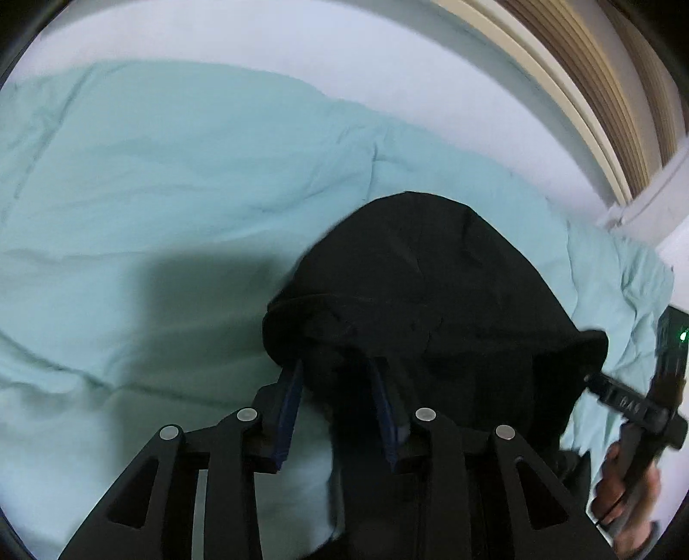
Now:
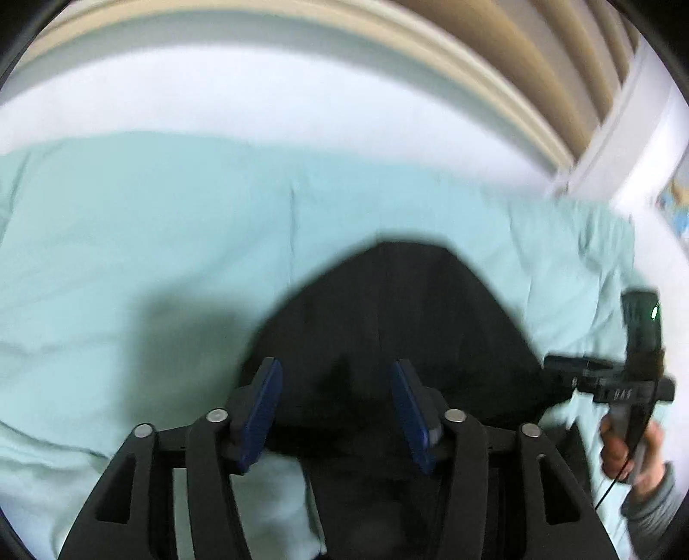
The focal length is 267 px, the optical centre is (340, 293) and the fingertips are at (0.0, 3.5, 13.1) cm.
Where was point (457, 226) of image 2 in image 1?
[522, 227]
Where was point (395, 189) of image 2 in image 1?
[474, 174]
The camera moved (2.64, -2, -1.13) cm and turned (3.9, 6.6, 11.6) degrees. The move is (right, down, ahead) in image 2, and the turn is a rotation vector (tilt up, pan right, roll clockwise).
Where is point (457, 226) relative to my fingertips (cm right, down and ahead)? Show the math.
In image 1: (522, 227)
Lens distortion: too large to triangulate
Estimated depth ≈ 29.9 cm
Right of the camera ≈ 14.5 cm
Down from the camera ≈ -8.2 cm
From the fingertips = (right, down, depth) − fingertips = (14.5, -8.2, 29.9) − (0.0, 3.5, 13.1) = (14.5, -11.7, 16.8) cm
Would the fingertips close on that exact spot? no
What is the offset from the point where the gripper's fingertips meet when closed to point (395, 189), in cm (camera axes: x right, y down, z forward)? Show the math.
In image 1: (474, 174)
Lens distortion: too large to triangulate
Estimated depth ≈ 28.0 cm
Right of the camera ≈ 6.1 cm
Down from the camera ≈ -11.7 cm
From the fingertips = (right, down, depth) − fingertips = (6.1, -11.7, 28.0) − (0.0, 3.5, 13.1) = (6.1, -15.2, 14.9) cm
Would the fingertips close on that exact spot? no
